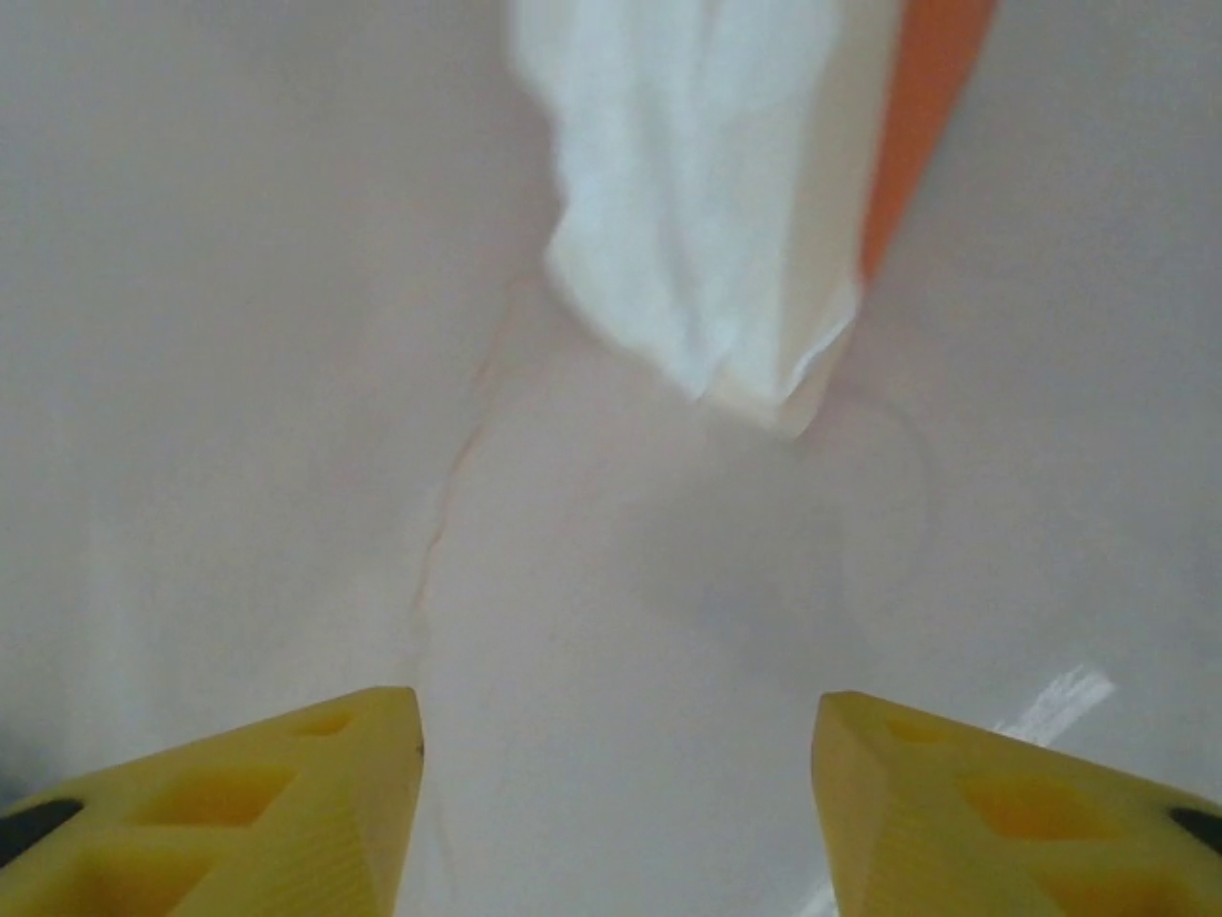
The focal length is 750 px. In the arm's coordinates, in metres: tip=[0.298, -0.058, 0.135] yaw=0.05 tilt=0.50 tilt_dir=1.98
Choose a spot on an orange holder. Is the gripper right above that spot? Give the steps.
Orange holder: at (930, 115)
Going straight down, the gripper lands at: (696, 578)
Gap right in the image ≈ 0.060 m
Gap up in the image ≈ 0.125 m
Image right, in the arm's axes = (cos(yaw), sin(yaw)) = (cos(0.05), sin(0.05)) = (0.999, 0.050)
Image up, in the arm's axes = (-sin(yaw), cos(yaw)) = (-0.050, 0.999)
Move = gap right × image right + gap up × image up = 0.060 × (0.999, 0.050) + 0.125 × (-0.050, 0.999) = (0.054, 0.128) m
Goal = tip + move = (0.298, -0.058) + (0.054, 0.128) = (0.352, 0.070) m
Length of the move = √(0.054² + 0.128²) = 0.139 m
Lined up (within 0.02 m)? 0.139 ≥ 0.02, so no
